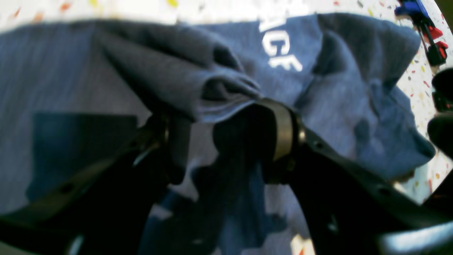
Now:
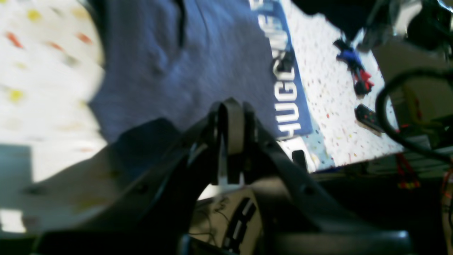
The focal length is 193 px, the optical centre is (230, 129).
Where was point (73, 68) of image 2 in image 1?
out of view
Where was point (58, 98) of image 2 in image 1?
out of view
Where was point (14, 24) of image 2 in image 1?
out of view
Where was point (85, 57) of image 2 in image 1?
out of view
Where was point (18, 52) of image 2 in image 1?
out of view
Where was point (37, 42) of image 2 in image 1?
out of view
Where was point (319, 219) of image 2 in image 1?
on the gripper
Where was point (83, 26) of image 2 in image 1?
out of view
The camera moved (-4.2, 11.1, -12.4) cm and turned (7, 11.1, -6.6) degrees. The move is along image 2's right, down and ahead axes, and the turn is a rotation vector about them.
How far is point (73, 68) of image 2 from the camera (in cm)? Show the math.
In image 1: out of view, so can't triangulate
Depth ≈ 15.2 cm
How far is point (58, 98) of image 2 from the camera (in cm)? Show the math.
In image 1: out of view, so can't triangulate
Depth ≈ 14.1 cm
